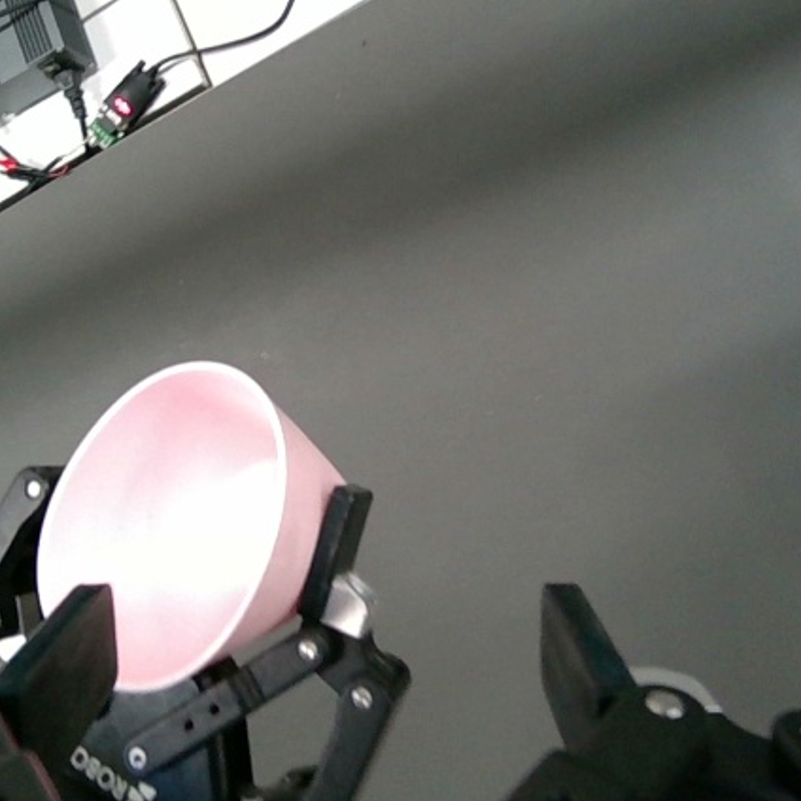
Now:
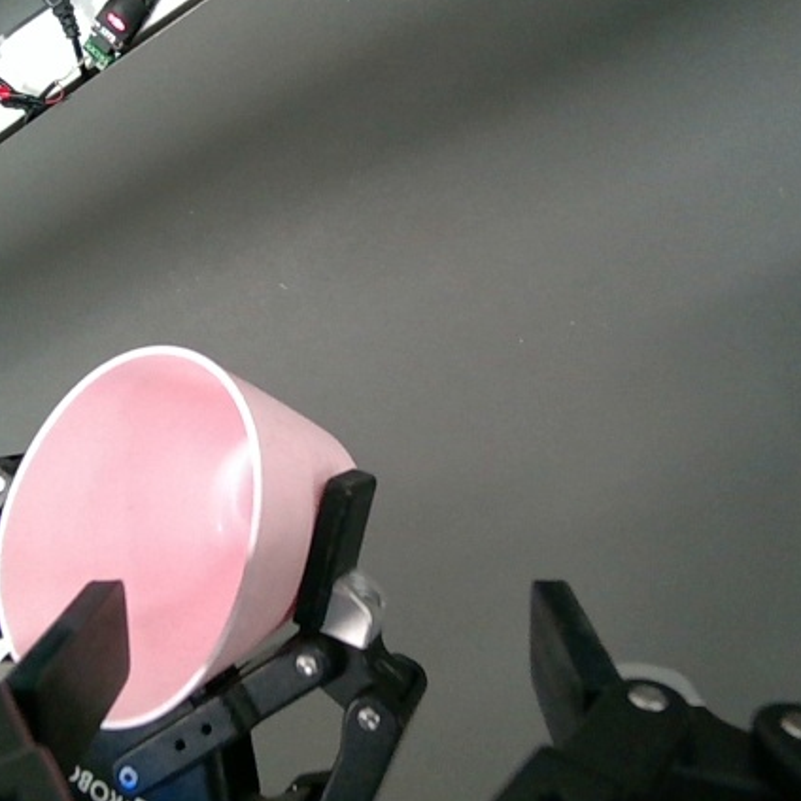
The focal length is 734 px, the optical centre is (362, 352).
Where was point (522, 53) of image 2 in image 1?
[494, 150]
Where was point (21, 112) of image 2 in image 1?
[25, 183]
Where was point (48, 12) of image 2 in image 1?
[59, 94]
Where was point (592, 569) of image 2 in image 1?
hidden
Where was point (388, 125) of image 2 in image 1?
[370, 209]
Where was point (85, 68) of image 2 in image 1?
[89, 146]
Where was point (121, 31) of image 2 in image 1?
[126, 114]
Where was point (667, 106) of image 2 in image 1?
[624, 201]
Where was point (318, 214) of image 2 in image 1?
[301, 288]
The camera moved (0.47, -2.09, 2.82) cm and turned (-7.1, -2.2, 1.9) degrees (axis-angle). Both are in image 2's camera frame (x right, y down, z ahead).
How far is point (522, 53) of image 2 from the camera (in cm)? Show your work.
Same point in image 1: (494, 150)
Lens distortion: small
Corrected for the turn = (494, 150) rotated by (7.1, 2.2, -1.9) degrees = (521, 41)
Disparity in y = 41 − 53 = -12 px
Pixels from centre = 41 − 352 = -311 px
Depth = (focal length × move down − pixels from centre × move ahead) ÷ disparity = (734 × (-2.09) − (-311) × 2.82) ÷ (-12) = (-1534.06 − (-877.02)) ÷ (-12) = -657.04 ÷ (-12) = 54.8 cm
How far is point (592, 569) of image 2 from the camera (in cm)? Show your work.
Same point in image 1: hidden, so can't triangulate
Depth ≈ 60.7 cm
